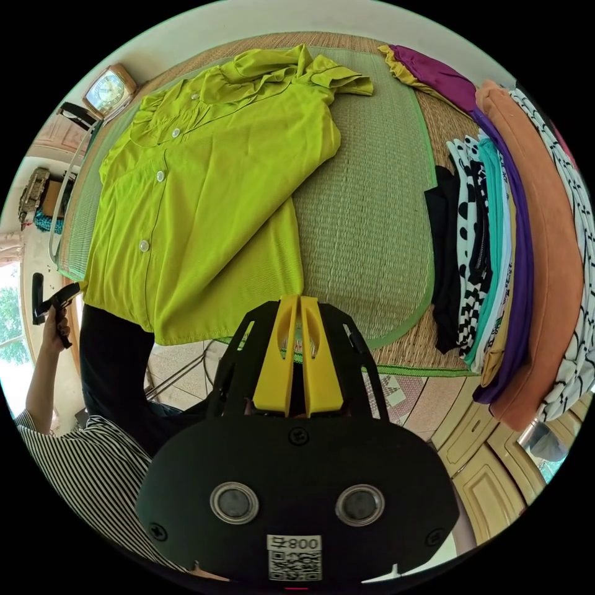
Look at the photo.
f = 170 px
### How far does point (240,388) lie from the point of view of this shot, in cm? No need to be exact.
6 centimeters.

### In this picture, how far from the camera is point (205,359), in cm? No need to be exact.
Its depth is about 84 centimeters.

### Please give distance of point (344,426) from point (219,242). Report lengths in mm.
Close to 203 millimeters.

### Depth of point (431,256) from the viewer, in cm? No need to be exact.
16 centimeters.

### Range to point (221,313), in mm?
Around 191 millimeters.

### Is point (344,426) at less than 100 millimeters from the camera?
Yep

